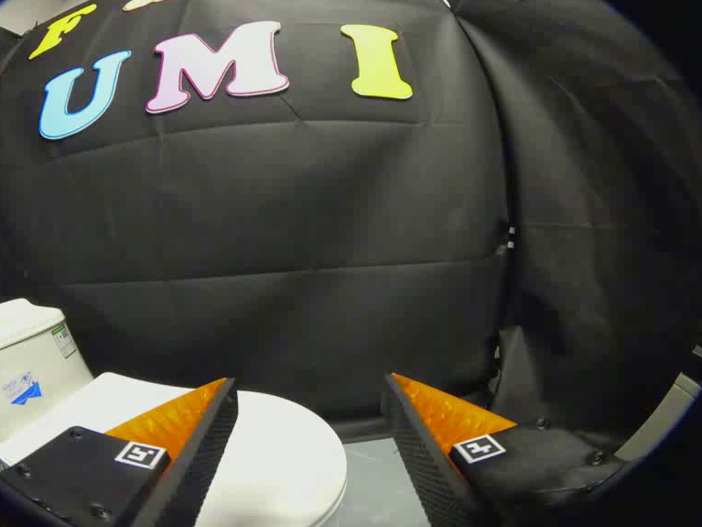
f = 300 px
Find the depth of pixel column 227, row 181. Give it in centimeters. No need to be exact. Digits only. 59
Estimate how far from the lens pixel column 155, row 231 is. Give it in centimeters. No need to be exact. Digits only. 57
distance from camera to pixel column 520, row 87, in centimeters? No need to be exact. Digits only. 59
